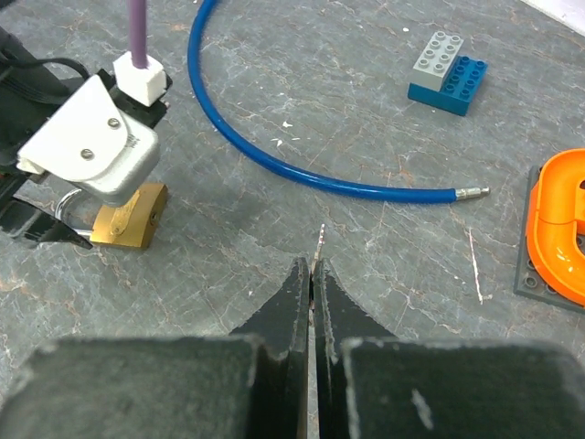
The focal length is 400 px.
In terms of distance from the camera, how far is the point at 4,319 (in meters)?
0.346

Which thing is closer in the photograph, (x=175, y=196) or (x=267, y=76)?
(x=175, y=196)

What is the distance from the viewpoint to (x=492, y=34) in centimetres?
45.5

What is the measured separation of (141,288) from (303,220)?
0.151 meters

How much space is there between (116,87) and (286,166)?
0.194m

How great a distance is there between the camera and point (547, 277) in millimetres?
289

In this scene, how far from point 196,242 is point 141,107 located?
0.566ft

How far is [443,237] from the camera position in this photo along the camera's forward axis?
0.336 m

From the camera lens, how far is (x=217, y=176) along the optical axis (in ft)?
1.297

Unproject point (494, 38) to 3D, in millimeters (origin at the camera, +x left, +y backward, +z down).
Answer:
(-239, -450, -213)

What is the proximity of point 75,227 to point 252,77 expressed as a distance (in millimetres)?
246

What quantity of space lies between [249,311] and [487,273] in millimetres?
198

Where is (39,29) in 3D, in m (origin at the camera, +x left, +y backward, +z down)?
(0.338, -0.548, -0.254)

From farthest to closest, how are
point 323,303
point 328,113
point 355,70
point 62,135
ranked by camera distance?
point 355,70, point 328,113, point 62,135, point 323,303

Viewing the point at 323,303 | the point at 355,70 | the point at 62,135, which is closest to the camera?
the point at 323,303

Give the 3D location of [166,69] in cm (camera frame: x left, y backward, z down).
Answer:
(15.0, -48.3, -18.0)

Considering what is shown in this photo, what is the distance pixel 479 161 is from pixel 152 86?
0.304 m

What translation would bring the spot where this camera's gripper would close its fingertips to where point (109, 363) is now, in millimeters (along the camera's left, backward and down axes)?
(23, 115, -5)

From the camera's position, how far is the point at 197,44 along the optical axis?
1.615ft

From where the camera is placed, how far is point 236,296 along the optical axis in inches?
13.07

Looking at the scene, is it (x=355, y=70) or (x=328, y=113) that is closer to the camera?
(x=328, y=113)

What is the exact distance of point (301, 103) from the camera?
0.431 metres

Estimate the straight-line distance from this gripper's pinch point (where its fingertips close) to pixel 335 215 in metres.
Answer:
0.213

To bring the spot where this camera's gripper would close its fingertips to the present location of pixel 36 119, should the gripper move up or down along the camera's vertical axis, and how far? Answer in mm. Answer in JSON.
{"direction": "up", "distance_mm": 75}

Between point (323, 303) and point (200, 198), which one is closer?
point (323, 303)

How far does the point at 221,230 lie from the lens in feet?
1.195

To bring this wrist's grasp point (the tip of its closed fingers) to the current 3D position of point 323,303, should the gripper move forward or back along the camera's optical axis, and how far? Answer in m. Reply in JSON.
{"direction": "back", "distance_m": 0.050}
